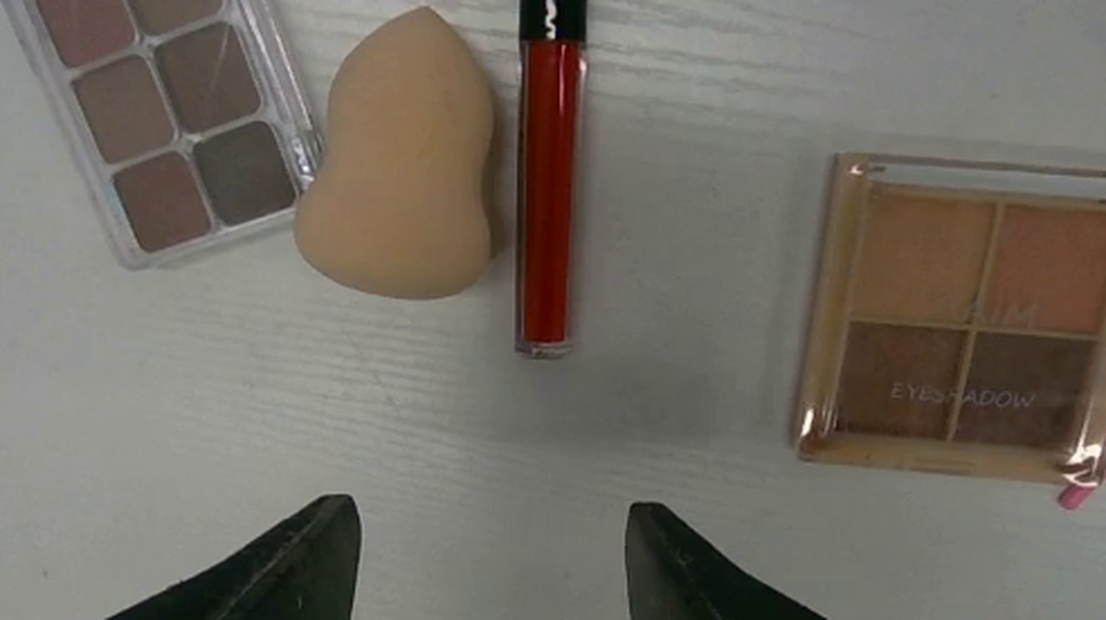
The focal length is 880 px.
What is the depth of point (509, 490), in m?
0.213
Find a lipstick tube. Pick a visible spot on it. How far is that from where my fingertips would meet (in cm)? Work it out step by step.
Where the fingertips would meet: at (490, 516), depth: about 14.9 cm
Lipstick tube: at (554, 133), depth: about 17.8 cm
Forward = object depth - fingertip depth = 17.8 - 14.9 = 2.9 cm
Right of the fingertips: about 1.2 cm
Down from the fingertips: about -7.4 cm
Distance = sqrt(forward^2 + right^2 + down^2) = sqrt(2.9^2 + 1.2^2 + (-7.4)^2) = 8.0 cm
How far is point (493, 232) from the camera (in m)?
0.194
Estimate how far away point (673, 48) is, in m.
0.180
